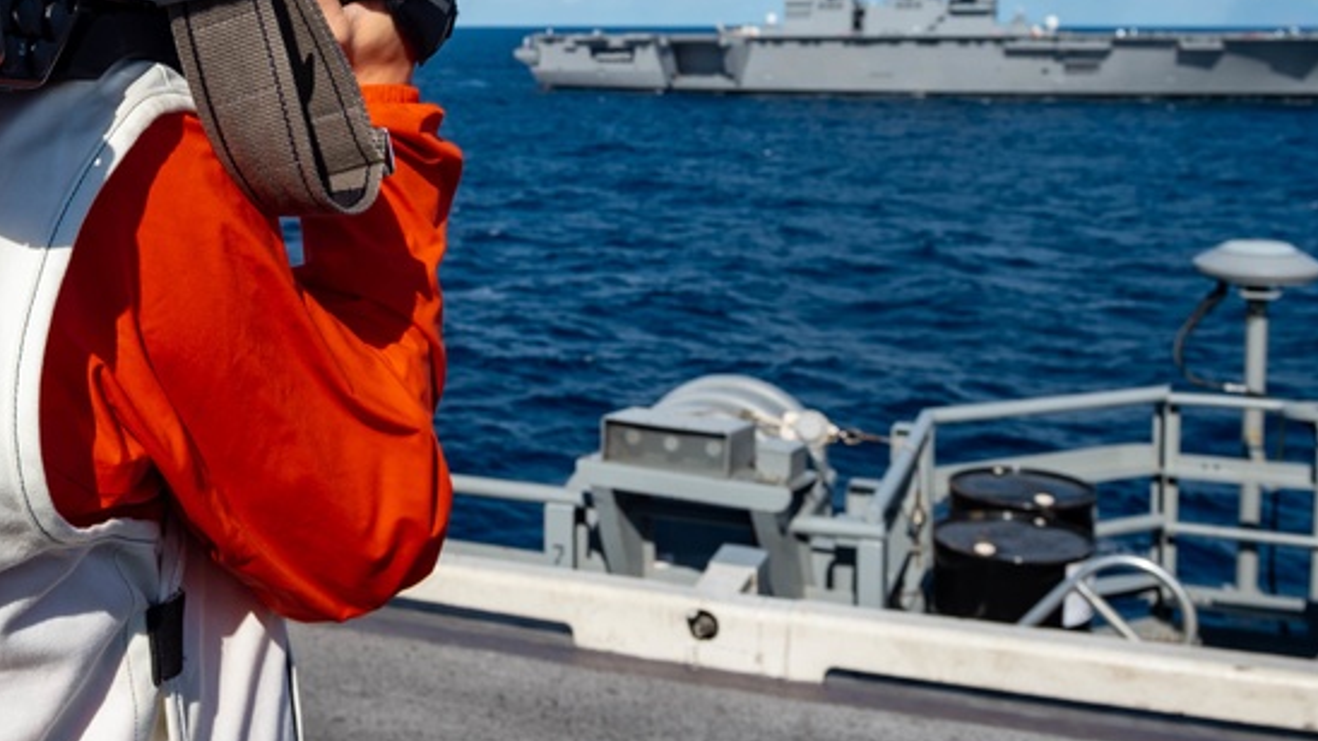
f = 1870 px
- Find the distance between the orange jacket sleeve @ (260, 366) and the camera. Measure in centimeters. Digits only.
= 73.1
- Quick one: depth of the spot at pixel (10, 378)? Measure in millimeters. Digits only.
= 688
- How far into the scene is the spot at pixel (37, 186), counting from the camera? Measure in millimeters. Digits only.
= 709
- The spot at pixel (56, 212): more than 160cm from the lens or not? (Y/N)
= N
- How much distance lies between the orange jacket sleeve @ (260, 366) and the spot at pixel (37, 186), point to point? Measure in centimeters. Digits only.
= 11.1
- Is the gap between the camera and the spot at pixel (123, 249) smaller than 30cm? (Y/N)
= N
